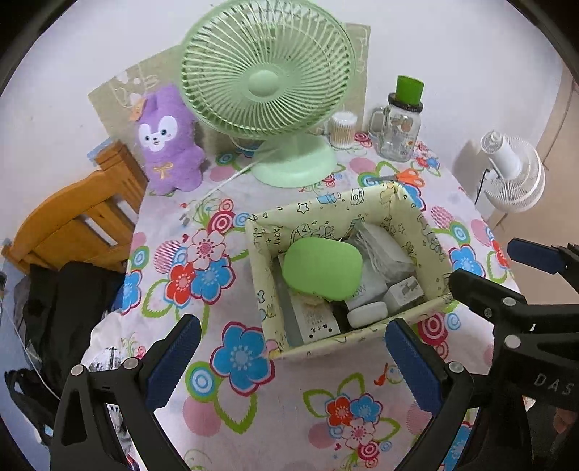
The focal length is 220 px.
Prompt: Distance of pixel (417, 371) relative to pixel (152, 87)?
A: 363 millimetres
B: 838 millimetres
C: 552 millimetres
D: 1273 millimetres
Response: C

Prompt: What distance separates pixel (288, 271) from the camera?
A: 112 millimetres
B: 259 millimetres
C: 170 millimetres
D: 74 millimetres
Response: B

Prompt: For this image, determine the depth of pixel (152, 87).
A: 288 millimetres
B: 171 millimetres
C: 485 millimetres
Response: A

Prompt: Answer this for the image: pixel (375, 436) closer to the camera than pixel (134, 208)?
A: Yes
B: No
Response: A

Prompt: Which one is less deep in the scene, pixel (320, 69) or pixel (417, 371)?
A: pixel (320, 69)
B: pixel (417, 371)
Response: B

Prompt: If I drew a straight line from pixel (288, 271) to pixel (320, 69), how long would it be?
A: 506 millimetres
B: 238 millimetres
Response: B

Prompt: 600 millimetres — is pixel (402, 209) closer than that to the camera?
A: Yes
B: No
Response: A

